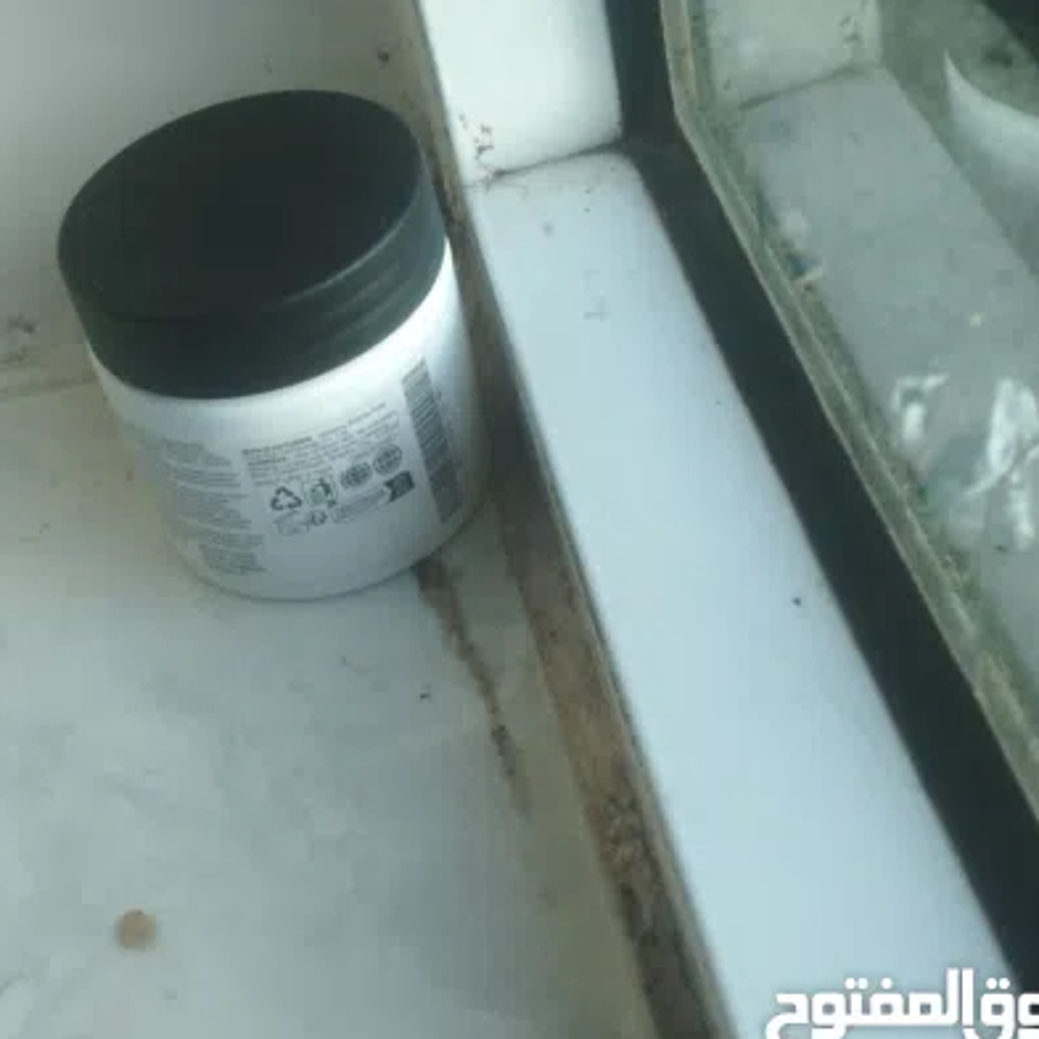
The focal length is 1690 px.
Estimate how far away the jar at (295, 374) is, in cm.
30.5
